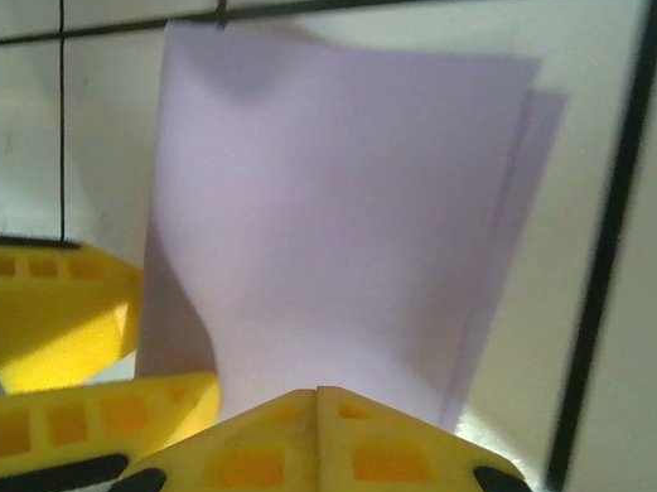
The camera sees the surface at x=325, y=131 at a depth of 11cm.
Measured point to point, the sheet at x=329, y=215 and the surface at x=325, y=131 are 2cm apart.
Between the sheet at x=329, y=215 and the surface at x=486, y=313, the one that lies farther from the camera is the sheet at x=329, y=215.
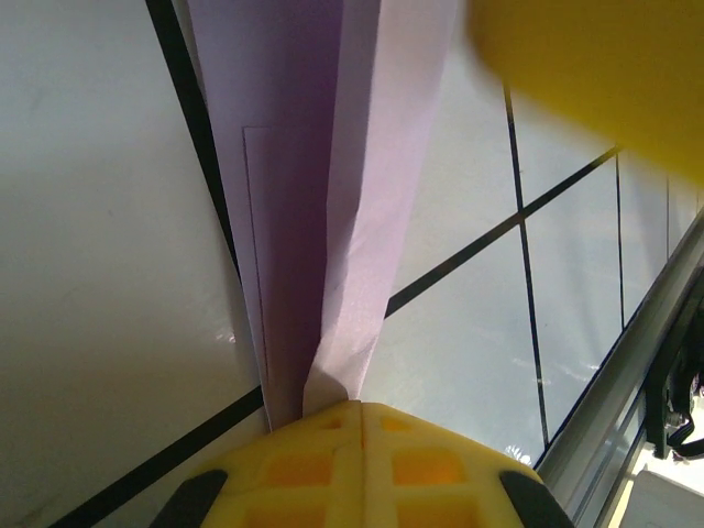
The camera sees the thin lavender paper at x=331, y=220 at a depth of 8cm.
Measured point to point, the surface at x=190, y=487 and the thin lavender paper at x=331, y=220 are 5cm apart.
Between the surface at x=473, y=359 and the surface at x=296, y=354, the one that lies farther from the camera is the surface at x=473, y=359.
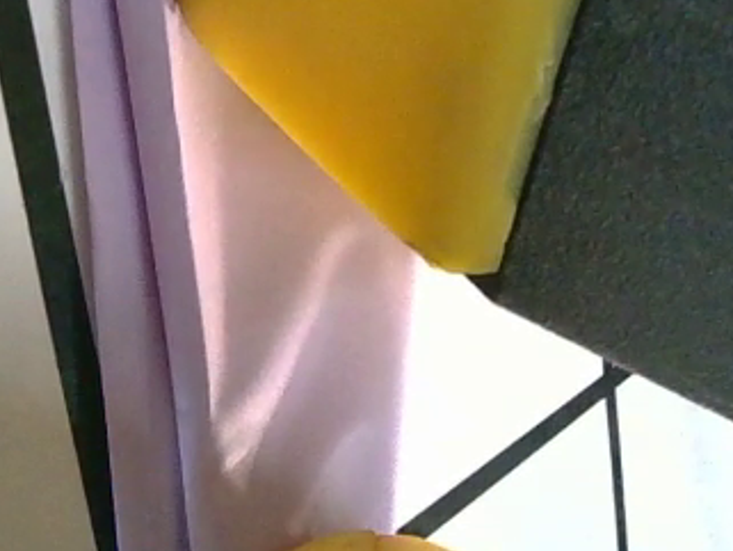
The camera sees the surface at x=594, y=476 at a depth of 16cm.
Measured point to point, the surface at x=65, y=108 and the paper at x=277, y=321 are 3cm apart.
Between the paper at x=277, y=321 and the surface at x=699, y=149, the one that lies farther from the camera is the paper at x=277, y=321.
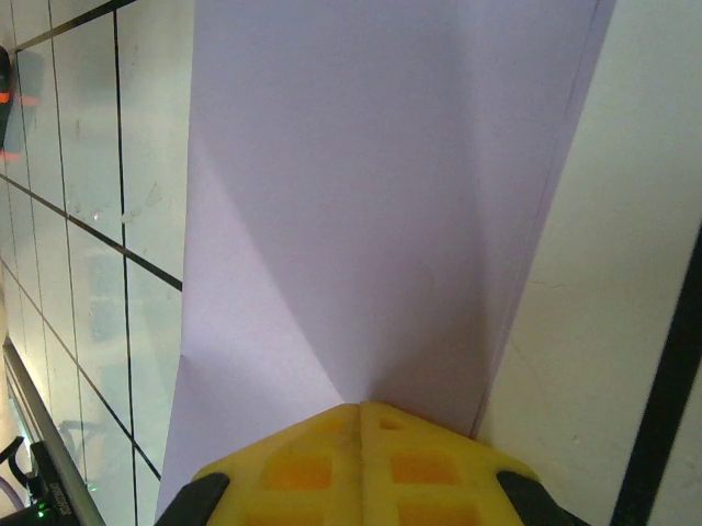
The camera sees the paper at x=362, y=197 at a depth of 9cm.
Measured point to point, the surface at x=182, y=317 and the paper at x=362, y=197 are 10cm apart.
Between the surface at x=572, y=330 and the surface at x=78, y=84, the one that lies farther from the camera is the surface at x=78, y=84.
